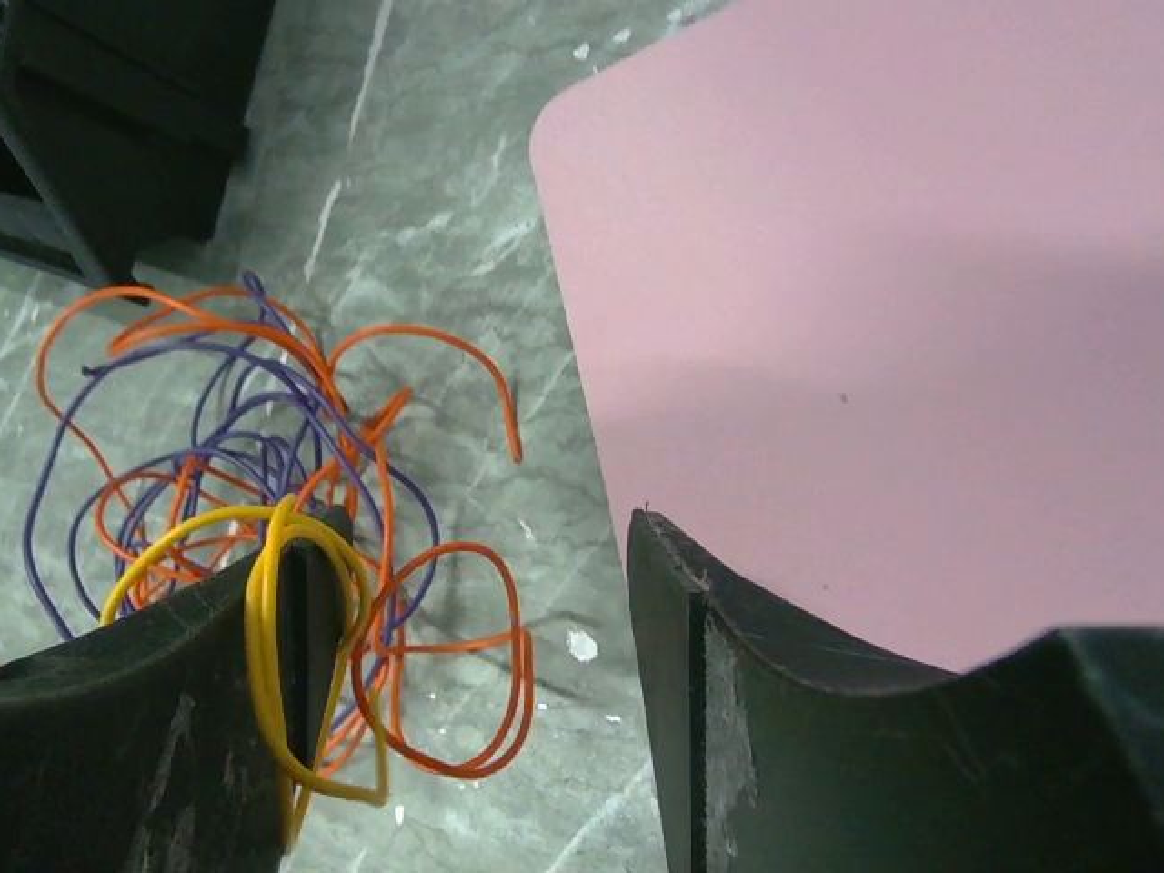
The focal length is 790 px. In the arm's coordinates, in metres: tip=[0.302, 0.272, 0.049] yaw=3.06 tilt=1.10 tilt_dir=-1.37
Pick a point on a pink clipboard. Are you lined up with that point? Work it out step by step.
Pink clipboard: at (910, 210)
Where the gripper would land if lowered straight down: (578, 536)
Gap right in the picture ≈ 0.075 m
Gap up in the picture ≈ 0.062 m
Picture right, in the arm's axes = (cos(yaw), sin(yaw)) = (cos(3.06), sin(3.06)) = (-0.997, 0.082)
Picture up, in the arm's axes = (-sin(yaw), cos(yaw)) = (-0.082, -0.997)
Move = gap right · picture right + gap up · picture up = 0.075 · (-0.997, 0.082) + 0.062 · (-0.082, -0.997) = (-0.080, -0.056) m
New position = tip + move = (0.302, 0.272) + (-0.080, -0.056) = (0.222, 0.216) m
Distance to move = √((-0.080)² + (-0.056)²) = 0.098 m
Lined up (within 0.02 m)? 0.098 ≥ 0.02, so no
